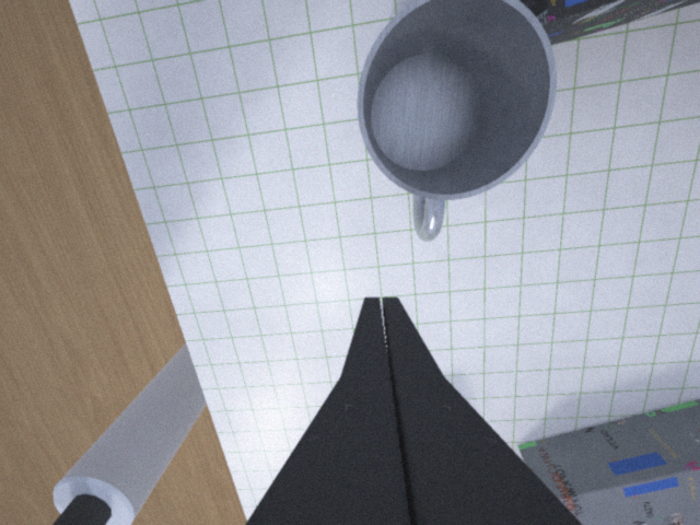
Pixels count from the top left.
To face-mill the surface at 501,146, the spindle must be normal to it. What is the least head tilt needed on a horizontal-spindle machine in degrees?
1°
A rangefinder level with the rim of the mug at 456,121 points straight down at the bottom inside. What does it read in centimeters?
8.8 centimetres
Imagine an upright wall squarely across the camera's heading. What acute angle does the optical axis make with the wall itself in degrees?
21°
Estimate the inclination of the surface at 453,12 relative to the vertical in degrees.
1°
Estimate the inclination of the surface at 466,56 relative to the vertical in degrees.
3°
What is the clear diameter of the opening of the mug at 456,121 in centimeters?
7.5 centimetres
